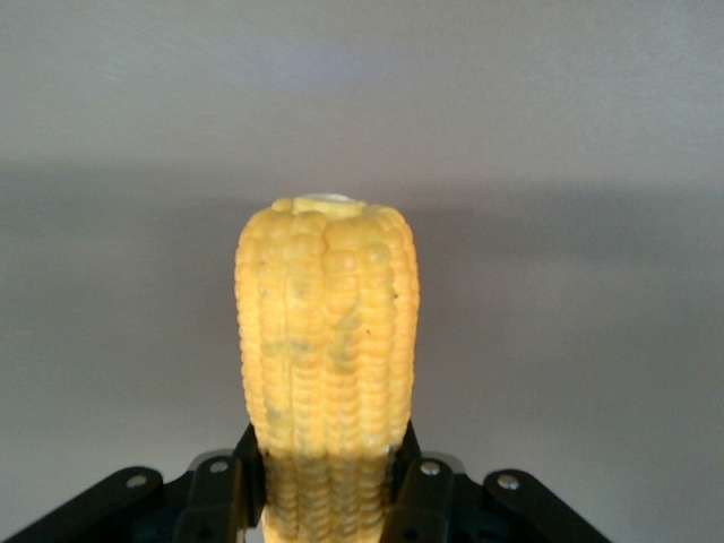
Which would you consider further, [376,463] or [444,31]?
[444,31]

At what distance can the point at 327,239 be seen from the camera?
110 millimetres

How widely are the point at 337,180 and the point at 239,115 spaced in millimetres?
47

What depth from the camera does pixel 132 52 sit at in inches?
6.76

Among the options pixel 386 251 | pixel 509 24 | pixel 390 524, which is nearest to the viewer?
pixel 390 524

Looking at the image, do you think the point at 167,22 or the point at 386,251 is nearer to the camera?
the point at 386,251

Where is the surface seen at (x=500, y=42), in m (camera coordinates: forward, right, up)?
(0.165, 0.052, 0.088)

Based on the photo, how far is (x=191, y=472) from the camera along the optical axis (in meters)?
0.122

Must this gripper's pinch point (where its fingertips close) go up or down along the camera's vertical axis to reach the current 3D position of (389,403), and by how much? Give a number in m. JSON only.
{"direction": "up", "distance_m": 0.023}

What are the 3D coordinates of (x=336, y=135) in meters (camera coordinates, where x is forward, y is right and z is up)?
(0.179, -0.012, 0.056)

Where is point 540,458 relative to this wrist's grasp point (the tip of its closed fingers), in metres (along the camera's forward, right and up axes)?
(0.062, 0.102, -0.036)

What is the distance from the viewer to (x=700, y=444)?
0.219 metres

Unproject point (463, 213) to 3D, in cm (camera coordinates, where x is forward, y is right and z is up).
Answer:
(18.7, 4.2, 2.6)

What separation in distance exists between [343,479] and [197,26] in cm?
17.0

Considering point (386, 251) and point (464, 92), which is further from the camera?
point (464, 92)

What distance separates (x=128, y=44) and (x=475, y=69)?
137mm

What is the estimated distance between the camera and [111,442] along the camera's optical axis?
234mm

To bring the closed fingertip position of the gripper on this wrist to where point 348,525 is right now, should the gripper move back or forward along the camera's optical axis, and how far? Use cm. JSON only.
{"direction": "back", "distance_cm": 3.6}

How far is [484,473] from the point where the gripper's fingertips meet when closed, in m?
0.109

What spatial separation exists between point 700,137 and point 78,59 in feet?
0.822

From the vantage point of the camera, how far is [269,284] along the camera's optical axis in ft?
0.360

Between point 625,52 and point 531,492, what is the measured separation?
0.526ft

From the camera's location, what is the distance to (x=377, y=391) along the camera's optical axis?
0.118m

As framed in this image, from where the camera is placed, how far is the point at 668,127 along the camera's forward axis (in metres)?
0.172

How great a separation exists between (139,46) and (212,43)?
0.029 metres

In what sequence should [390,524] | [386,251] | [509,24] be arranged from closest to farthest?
1. [390,524]
2. [386,251]
3. [509,24]

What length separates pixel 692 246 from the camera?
0.187m
